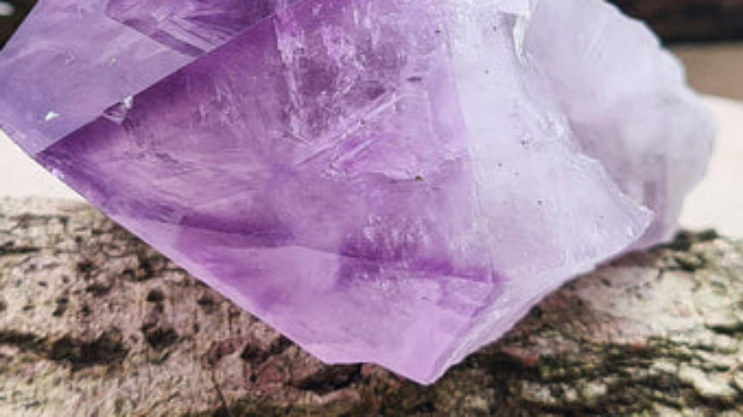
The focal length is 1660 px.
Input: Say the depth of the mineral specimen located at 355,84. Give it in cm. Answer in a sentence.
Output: The distance between the lens and the mineral specimen located at 355,84 is 16.0 centimetres.
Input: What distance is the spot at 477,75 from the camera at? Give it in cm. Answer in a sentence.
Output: From the viewpoint of this photo, the spot at 477,75 is 16.0 centimetres away.
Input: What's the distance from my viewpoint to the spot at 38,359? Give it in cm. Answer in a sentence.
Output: The range from the camera to the spot at 38,359 is 17.8 centimetres.
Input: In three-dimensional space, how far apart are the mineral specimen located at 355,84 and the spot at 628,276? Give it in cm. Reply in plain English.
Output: Straight-line distance, the mineral specimen located at 355,84 to the spot at 628,276: 5.2 centimetres.
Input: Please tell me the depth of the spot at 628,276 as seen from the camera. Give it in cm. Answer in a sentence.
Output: The spot at 628,276 is at a depth of 19.5 centimetres.
